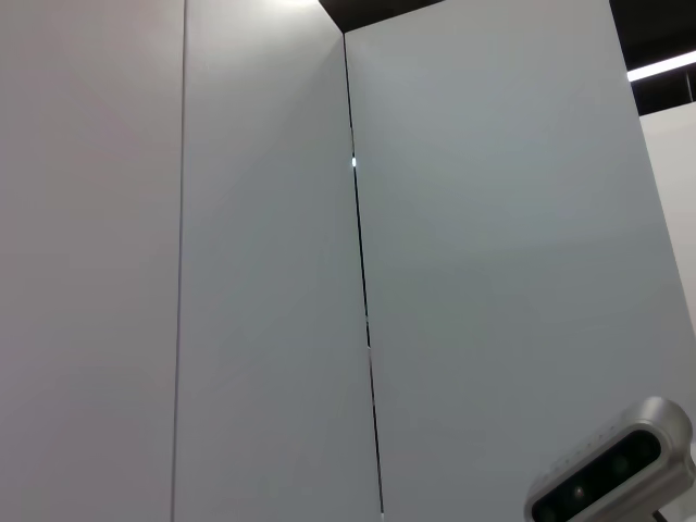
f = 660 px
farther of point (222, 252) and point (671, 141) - Point (671, 141).
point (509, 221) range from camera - 87.3 cm.
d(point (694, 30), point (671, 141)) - 114.3 cm.
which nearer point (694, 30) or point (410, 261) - Point (410, 261).
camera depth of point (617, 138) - 84.2 cm.
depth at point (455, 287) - 88.4 cm.
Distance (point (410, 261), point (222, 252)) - 35.9 cm.
